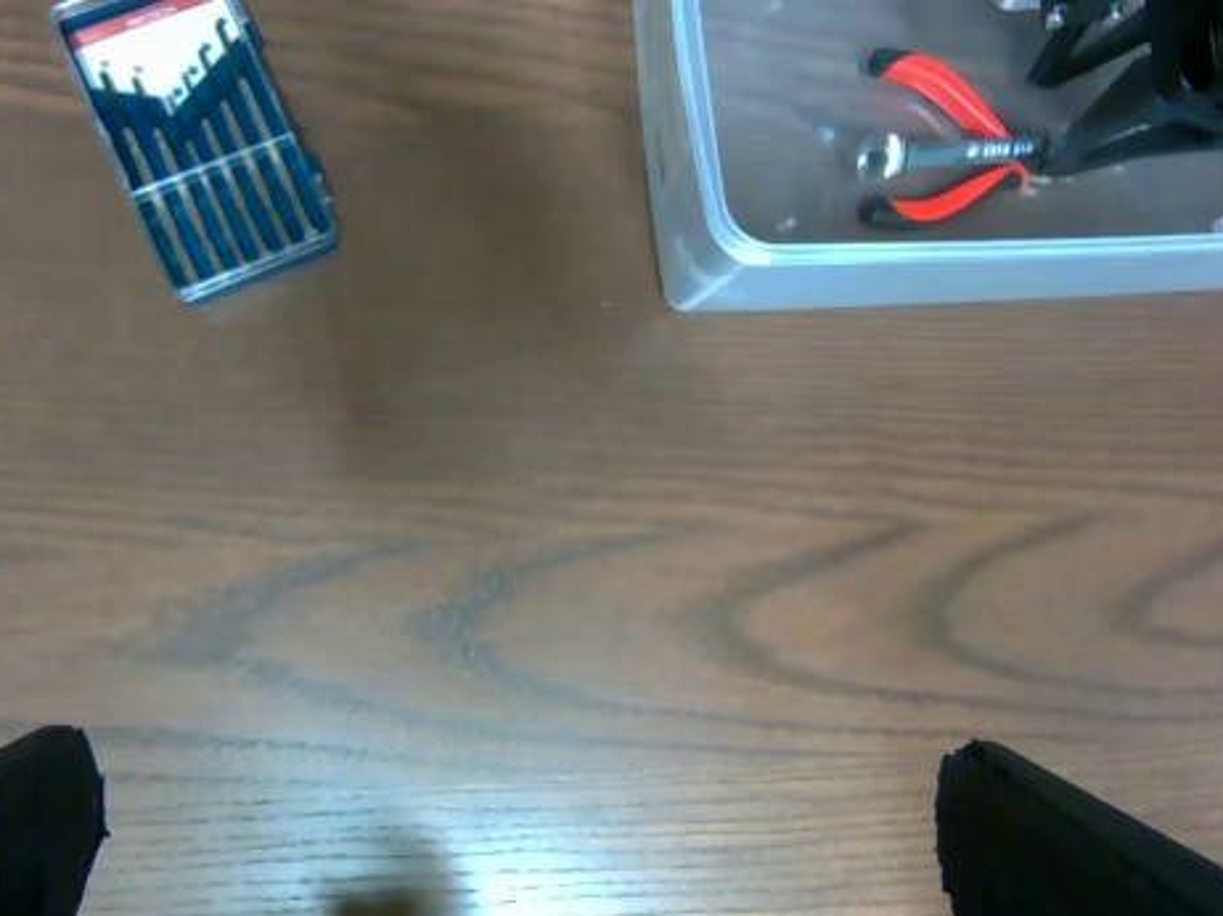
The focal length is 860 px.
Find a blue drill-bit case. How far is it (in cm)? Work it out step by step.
Position in the image: (226, 176)
Edges: (115, 164), (273, 90)
Apparent size = sqrt((273 - 115)^2 + (164 - 90)^2) = 174 px
Real size: about 7.1 cm
Depth = focal length * real size / apparent size = 860 * 7.1 / 174 = 35.1 cm
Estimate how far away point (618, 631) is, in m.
0.354
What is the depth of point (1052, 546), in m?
0.382
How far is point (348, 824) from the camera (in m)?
0.333
